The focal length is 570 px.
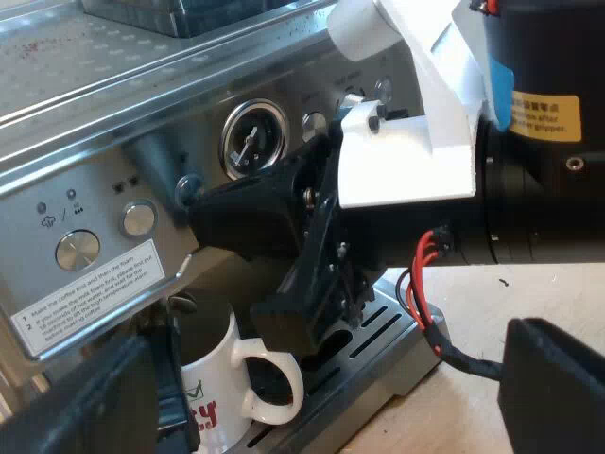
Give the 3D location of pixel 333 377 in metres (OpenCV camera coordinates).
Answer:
(0.018, 0.107, 0.452)

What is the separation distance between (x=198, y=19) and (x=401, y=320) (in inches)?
11.62

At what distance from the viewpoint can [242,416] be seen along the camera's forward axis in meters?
0.405

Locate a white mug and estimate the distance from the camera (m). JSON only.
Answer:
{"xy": [216, 371], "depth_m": 0.366}

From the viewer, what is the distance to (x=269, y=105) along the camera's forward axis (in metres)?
0.297

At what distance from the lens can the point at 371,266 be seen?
0.234 m

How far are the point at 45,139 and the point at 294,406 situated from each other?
0.808 ft

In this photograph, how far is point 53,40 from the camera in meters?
0.342

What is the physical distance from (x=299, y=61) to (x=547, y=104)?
0.161m

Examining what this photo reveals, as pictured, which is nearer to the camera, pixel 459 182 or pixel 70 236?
pixel 459 182

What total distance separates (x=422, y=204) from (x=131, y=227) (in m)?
0.136

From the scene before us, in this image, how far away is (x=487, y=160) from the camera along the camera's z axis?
0.197 meters

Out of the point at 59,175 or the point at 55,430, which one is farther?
the point at 59,175

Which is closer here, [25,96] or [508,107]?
[508,107]

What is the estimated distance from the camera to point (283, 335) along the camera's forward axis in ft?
0.633

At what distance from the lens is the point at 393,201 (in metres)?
0.204

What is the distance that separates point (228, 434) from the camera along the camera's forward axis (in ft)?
1.312

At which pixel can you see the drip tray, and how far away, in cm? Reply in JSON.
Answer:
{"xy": [383, 326], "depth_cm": 49.2}

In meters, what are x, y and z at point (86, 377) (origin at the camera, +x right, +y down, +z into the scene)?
(-0.037, 0.022, 0.095)
